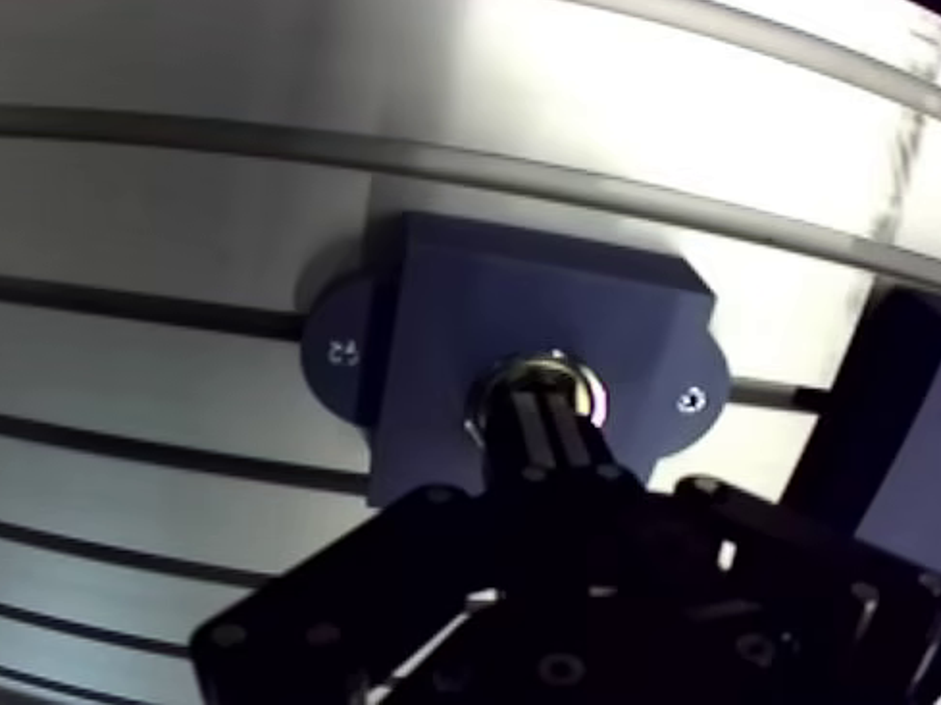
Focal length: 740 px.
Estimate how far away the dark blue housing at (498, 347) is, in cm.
18.7
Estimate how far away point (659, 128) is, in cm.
16.8
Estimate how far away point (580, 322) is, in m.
0.17
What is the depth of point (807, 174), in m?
0.17
